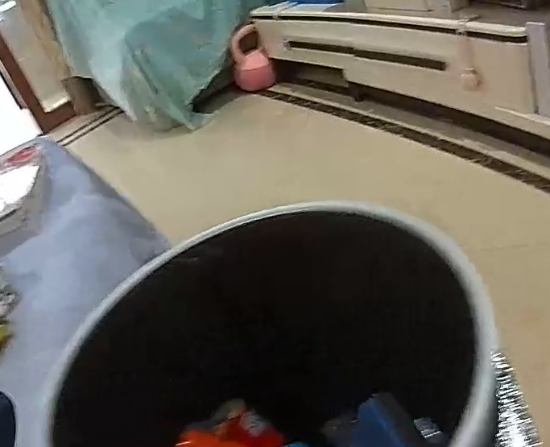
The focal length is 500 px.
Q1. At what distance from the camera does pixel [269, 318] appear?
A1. 288 millimeters

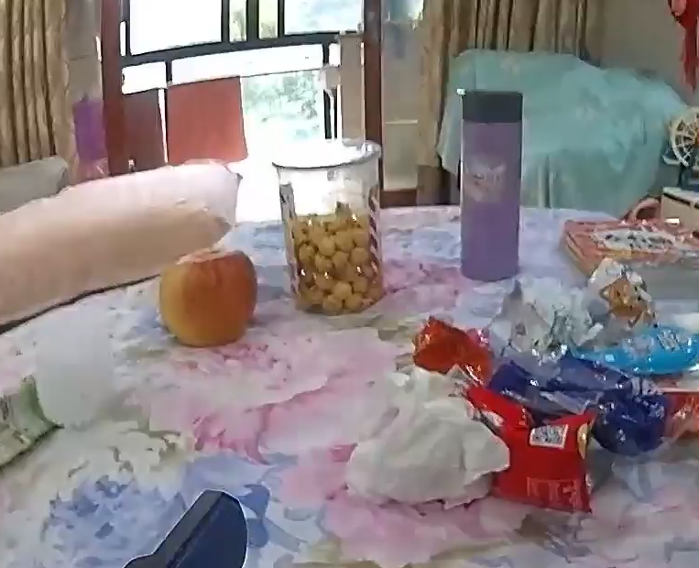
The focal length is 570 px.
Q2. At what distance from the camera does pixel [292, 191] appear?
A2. 501 millimeters

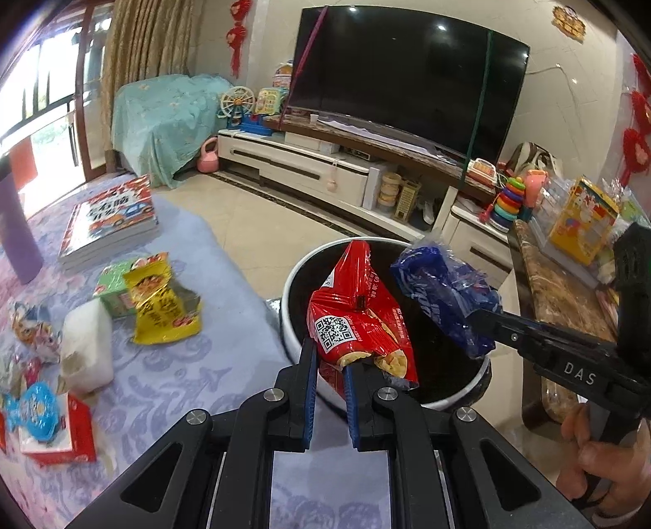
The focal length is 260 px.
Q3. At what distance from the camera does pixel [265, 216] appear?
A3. 1243 millimeters

